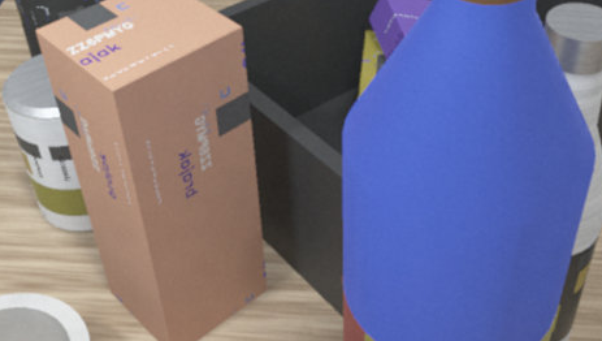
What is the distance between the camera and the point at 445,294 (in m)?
0.280

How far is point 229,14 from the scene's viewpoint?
0.565 metres

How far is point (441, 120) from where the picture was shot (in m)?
0.251

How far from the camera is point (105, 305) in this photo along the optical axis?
0.535m

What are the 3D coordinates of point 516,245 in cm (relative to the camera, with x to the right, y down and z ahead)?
(6.9, 2.4, 26.3)

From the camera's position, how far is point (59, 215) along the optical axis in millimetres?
571

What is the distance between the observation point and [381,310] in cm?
30.4

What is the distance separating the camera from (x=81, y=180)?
18.49 inches

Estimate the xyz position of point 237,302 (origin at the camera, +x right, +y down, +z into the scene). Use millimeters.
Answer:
(-40, 83, 520)

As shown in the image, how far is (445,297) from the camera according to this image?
281mm

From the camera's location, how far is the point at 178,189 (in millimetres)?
429

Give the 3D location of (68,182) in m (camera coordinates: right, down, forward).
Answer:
(-0.154, 0.008, 0.547)
